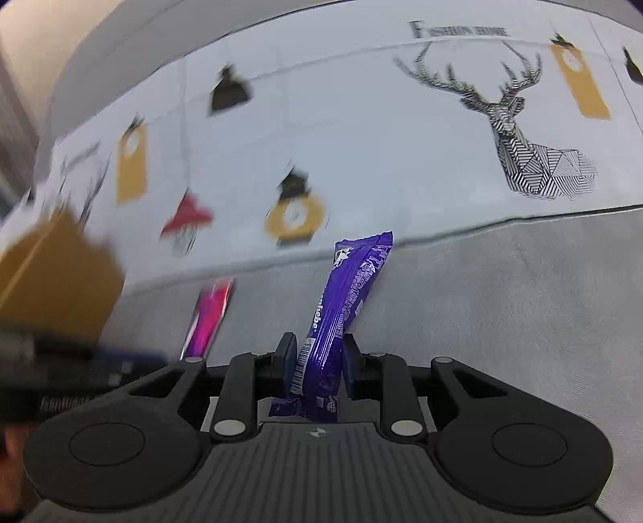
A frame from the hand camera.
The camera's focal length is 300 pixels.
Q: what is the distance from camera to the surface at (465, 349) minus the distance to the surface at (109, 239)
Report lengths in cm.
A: -18.9 centimeters
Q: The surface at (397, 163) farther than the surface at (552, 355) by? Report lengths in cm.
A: 12.3 centimeters
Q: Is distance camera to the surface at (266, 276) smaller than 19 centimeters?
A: no
